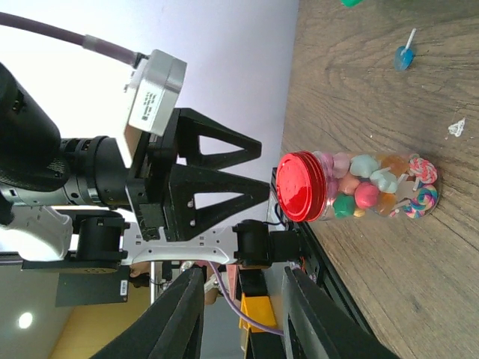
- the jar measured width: 6 cm
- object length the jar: 14 cm
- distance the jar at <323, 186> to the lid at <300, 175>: 2 cm
